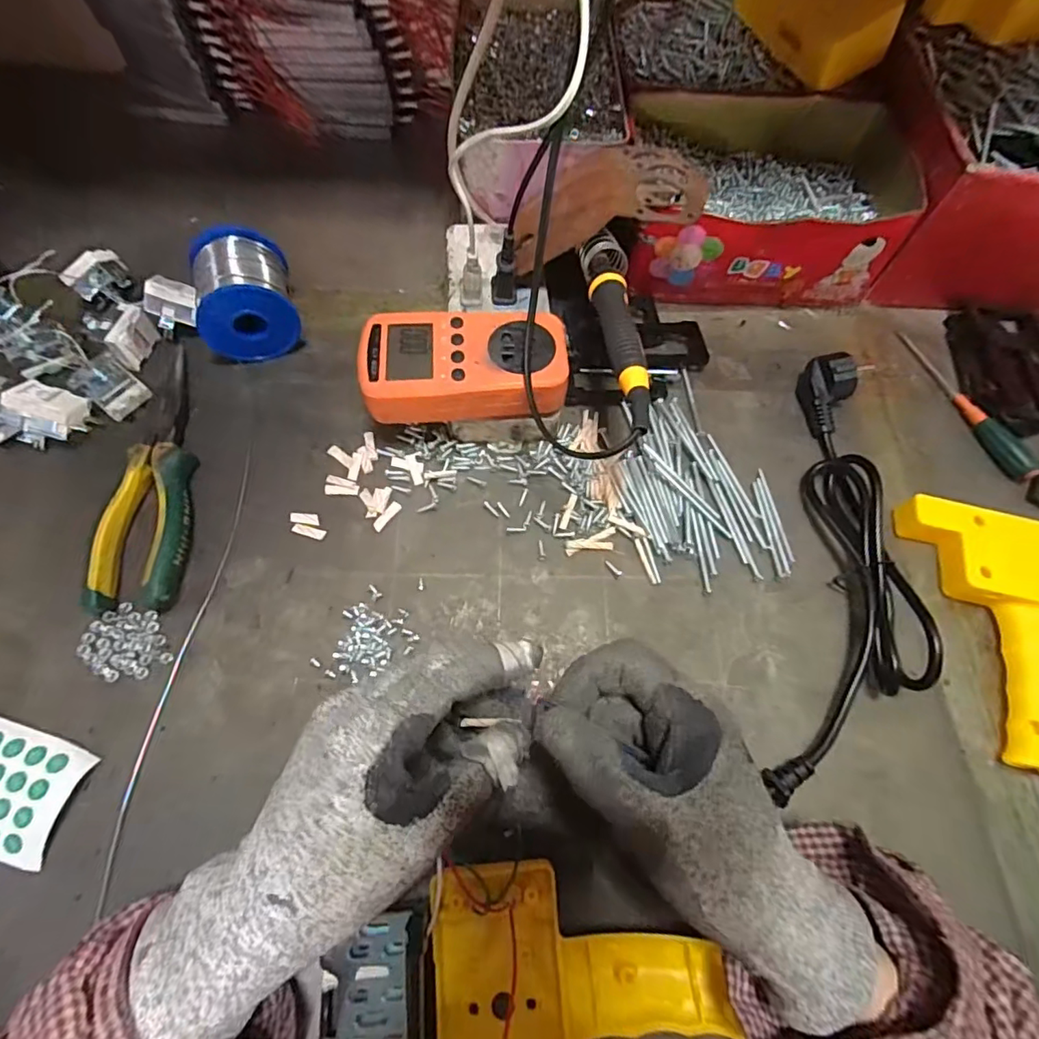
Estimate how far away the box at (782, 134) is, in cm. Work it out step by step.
Edges: (642, 228), (914, 226)
Physical size across the line of sight ≈ 22.3 cm
Apparent size = √((914 - 642)² + (228 - 226)²) = 272 px
Focal length ≈ 540 px
Depth = focal length · physical size / apparent size = 540 · 22.3 / 272 = 44.3 cm
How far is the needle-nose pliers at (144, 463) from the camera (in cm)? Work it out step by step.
Edges: (177, 337), (109, 610)
Physical size across the line of sight ≈ 18.5 cm
Apparent size = √((177 - 109)² + (610 - 337)²) = 281 px
Depth = focal length · physical size / apparent size = 540 · 18.5 / 281 = 35.6 cm
